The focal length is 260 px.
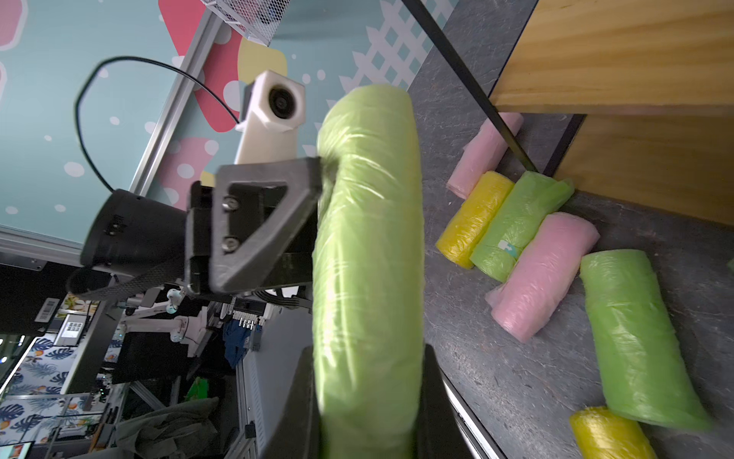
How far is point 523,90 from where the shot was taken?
226 mm

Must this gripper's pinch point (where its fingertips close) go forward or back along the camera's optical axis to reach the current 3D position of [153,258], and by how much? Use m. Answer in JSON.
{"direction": "forward", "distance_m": 0.088}

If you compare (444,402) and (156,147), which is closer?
(444,402)

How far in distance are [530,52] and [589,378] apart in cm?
30.5

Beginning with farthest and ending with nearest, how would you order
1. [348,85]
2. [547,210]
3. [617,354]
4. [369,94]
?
[348,85] → [547,210] → [617,354] → [369,94]

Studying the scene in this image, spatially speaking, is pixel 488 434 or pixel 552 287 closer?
pixel 552 287

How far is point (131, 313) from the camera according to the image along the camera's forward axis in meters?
0.741

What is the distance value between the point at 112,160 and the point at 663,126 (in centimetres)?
84.1

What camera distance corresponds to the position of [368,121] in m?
0.091

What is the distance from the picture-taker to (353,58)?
621 mm

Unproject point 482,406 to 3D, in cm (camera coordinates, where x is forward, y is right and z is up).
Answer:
(32.1, 15.2, -21.5)

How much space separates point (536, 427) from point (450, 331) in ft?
0.427

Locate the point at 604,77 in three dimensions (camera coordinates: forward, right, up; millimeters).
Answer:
(183, 174, 96)

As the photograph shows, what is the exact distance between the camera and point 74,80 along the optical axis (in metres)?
0.436

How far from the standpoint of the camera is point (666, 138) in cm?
27.4

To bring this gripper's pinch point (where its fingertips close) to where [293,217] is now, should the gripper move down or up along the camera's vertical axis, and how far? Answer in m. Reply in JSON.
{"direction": "up", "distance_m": 0.052}

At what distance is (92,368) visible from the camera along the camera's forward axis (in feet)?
2.227

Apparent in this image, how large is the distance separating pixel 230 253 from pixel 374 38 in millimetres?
661

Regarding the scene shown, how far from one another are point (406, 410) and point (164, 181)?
25.93 inches

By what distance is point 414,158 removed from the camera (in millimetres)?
93

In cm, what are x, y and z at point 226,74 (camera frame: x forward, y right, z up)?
(52.3, -27.4, 28.0)

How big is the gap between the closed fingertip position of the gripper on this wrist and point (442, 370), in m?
0.334

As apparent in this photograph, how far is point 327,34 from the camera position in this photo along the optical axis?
22.70 inches

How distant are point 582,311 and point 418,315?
312mm

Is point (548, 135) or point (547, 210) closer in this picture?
point (547, 210)

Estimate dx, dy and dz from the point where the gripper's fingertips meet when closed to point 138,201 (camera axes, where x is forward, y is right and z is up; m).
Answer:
(0.092, -0.163, 0.065)

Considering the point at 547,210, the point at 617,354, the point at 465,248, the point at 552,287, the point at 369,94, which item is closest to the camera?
the point at 369,94
